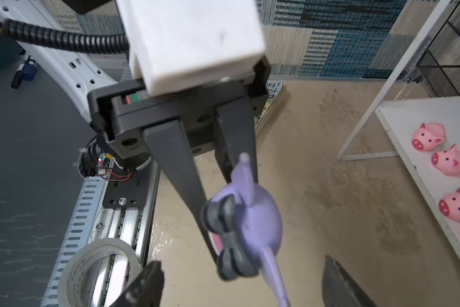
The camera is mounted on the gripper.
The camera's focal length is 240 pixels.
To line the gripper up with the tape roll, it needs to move 20.6 cm to the left.
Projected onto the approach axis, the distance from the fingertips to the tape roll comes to 19.0 cm.
